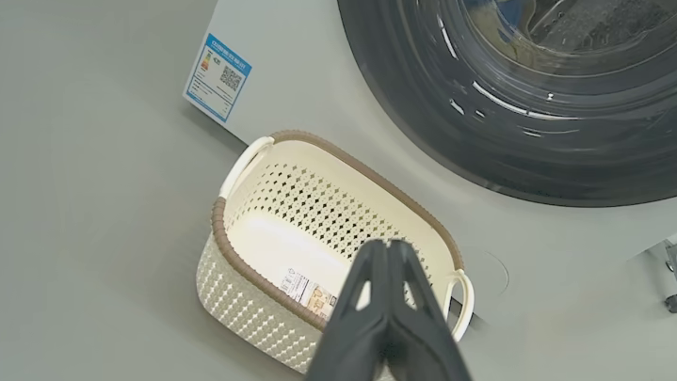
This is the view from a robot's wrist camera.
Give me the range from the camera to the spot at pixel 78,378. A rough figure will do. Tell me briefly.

423 millimeters, roughly.

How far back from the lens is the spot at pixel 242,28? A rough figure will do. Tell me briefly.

The depth is 551 millimeters.

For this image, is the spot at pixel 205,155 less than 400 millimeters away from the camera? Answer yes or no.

No.

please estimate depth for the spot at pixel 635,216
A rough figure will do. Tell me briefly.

The spot at pixel 635,216 sits about 496 millimeters away.

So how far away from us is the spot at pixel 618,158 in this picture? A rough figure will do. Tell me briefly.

Close to 439 millimeters.

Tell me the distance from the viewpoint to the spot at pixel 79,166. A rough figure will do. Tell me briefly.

Approximately 548 millimeters.

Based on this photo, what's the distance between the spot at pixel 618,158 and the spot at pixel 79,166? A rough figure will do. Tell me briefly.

I'd say 585 millimeters.

